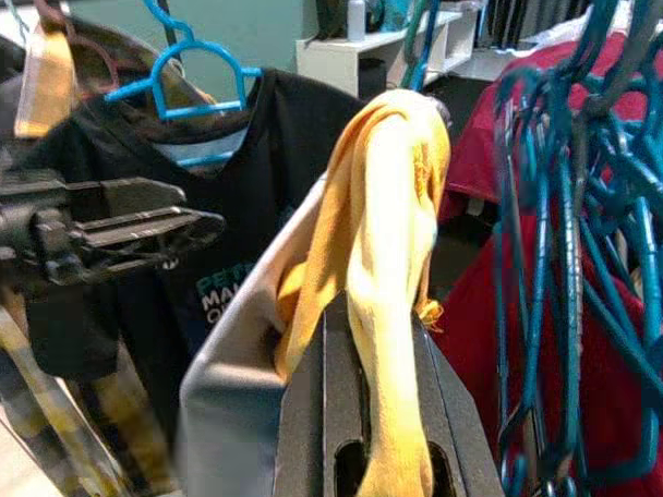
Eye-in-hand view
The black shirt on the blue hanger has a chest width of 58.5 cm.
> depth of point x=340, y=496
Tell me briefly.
The camera is 6.6 centimetres from point x=340, y=496.
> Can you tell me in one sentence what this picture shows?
My gripper is holding a piece of yellow and grey fabric in front of a black shirt on a blue hanger, with a bunch of empty hangers to the right.
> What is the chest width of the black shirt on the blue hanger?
58.5 cm
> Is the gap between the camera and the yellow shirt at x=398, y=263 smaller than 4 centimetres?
no
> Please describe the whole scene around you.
I'm among hanging clothes, with yellow and grey fabric caught in the dark gripper in front of me. A black shirt with printed lettering hangs on a blue hanger to the left, and a cluster of blue hangers hangs on the right in front of red fabric. Behind them are a pale green wall and a white shelf unit with some items on it.
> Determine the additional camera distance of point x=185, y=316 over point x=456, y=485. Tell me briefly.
By about 44.8 centimetres.
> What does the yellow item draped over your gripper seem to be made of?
Soft fabric
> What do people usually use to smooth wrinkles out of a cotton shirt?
An iron
